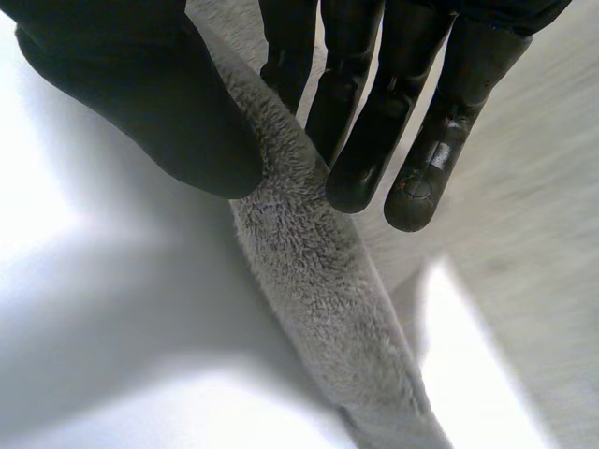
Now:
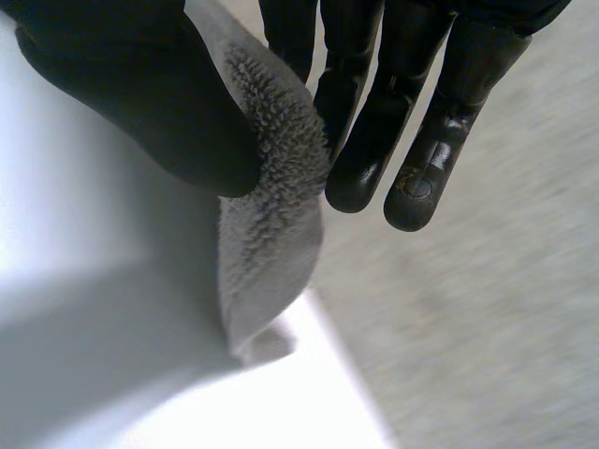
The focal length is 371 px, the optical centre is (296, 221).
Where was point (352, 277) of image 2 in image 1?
[541, 323]
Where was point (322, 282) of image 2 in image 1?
[504, 326]
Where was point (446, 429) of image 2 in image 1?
out of view
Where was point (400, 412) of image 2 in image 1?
out of view
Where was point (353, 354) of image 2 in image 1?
[543, 405]
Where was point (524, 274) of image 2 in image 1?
out of view
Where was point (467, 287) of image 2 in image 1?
out of view
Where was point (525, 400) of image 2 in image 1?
out of view
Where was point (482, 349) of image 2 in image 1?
out of view
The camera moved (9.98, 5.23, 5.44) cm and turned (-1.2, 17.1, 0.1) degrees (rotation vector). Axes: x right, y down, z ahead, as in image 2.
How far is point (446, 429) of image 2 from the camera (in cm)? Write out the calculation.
Match in image 1: out of view, so can't triangulate
Estimated depth ≈ 52.6 cm
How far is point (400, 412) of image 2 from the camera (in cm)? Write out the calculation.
Match in image 1: out of view, so can't triangulate
Estimated depth ≈ 54.9 cm
